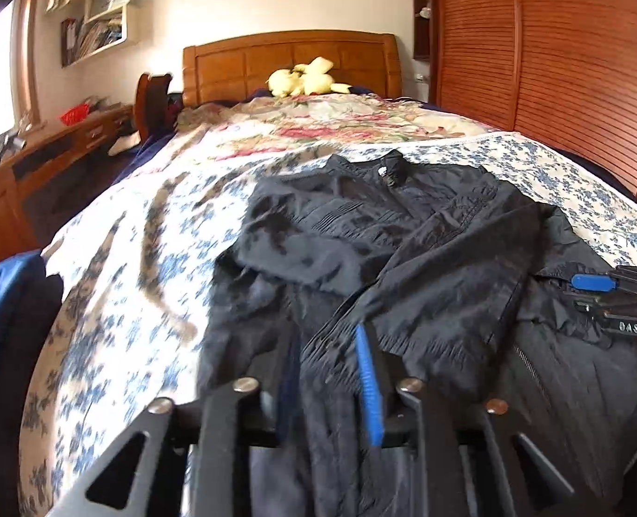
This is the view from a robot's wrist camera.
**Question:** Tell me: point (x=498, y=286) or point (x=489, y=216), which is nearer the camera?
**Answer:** point (x=498, y=286)

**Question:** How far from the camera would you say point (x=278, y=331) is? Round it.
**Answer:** 0.24 meters

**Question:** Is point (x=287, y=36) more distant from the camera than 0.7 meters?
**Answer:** yep

